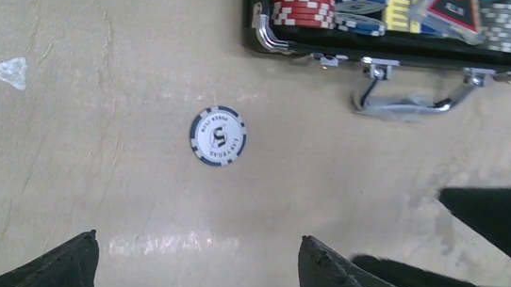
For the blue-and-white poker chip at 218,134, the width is 3.9 centimetres.
